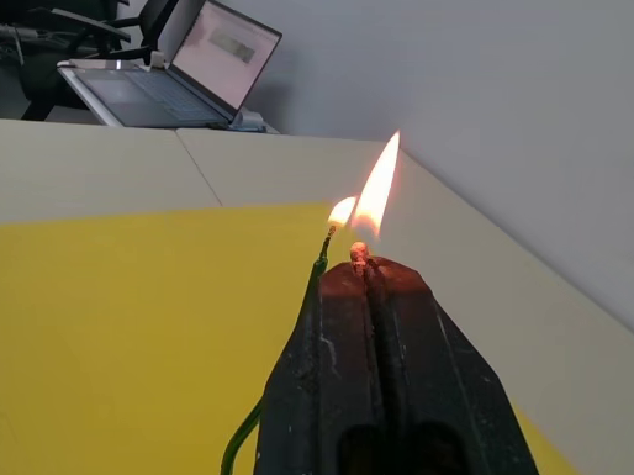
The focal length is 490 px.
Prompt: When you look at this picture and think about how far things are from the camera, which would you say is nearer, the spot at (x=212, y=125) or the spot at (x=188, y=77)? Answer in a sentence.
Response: The spot at (x=212, y=125) sits closer.

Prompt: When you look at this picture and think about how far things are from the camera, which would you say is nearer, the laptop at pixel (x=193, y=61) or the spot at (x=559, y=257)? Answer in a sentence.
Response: The spot at (x=559, y=257) sits closer.

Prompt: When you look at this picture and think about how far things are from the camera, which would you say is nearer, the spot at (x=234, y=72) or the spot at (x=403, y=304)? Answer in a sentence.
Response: The spot at (x=403, y=304) sits closer.

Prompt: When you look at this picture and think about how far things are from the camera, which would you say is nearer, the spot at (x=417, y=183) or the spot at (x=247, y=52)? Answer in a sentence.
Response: The spot at (x=417, y=183) sits closer.

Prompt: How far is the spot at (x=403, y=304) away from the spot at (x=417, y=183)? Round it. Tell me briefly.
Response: Roughly 66 cm.

